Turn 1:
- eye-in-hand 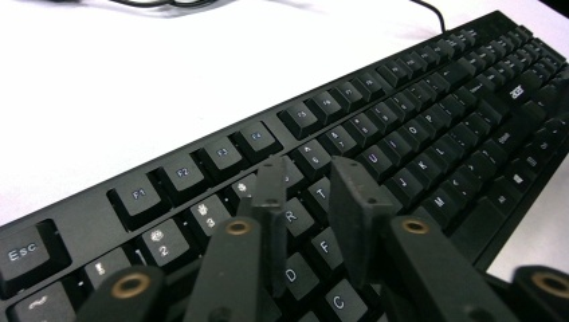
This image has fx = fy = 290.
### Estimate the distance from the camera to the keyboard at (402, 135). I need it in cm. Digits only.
16.0

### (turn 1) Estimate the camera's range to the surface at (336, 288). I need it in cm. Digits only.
10.9

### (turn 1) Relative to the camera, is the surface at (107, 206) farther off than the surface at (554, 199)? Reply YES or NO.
NO

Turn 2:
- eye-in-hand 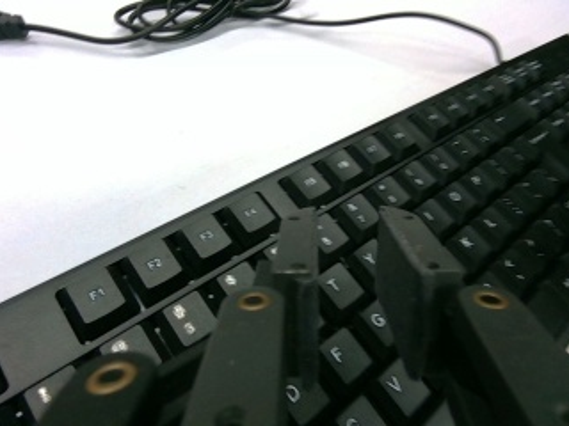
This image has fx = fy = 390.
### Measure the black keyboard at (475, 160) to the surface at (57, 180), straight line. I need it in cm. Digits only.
18.7

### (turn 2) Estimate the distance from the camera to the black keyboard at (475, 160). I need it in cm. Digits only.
18.3

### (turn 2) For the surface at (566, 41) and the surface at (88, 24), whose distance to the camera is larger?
surface at (566, 41)

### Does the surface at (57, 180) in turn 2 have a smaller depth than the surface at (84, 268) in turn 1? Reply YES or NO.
NO

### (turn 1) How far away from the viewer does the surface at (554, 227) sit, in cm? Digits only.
18.2

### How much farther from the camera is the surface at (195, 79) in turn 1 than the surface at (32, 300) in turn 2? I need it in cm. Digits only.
5.7

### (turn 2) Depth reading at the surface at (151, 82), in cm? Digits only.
20.2

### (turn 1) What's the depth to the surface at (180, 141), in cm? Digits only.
14.9

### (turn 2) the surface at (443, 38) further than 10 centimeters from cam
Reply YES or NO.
YES

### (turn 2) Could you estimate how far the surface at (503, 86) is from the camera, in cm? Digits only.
22.1

